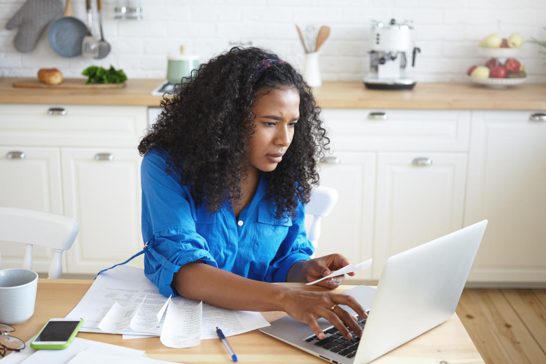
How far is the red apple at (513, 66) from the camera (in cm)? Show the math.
Edges: (504, 65), (521, 65)
Physical size ≈ 8.5 cm
Size in the image = 521 - 504 = 17 px
Focal length ≈ 560 px
Distance = focal length * physical size / size in the image = 560 * 8.5 / 17 = 280.0 cm
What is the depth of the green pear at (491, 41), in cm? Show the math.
Edges: (481, 41), (501, 41)
Physical size ≈ 10.5 cm
Size in the image = 501 - 481 = 20 px
Distance = focal length * physical size / size in the image = 560 * 10.5 / 20 = 294.0 cm
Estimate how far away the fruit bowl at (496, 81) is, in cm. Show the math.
Edges: (466, 78), (527, 79)
Physical size ≈ 30.4 cm
Size in the image = sqrt((527 - 466)^2 + (79 - 78)^2) = 61 px
Distance = focal length * physical size / size in the image = 560 * 30.4 / 61 = 279.1 cm
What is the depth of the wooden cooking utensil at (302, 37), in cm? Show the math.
Edges: (296, 24), (307, 53)
Physical size ≈ 15.5 cm
Size in the image = sqrt((307 - 296)^2 + (53 - 24)^2) = 31 px
Distance = focal length * physical size / size in the image = 560 * 15.5 / 31 = 280.0 cm
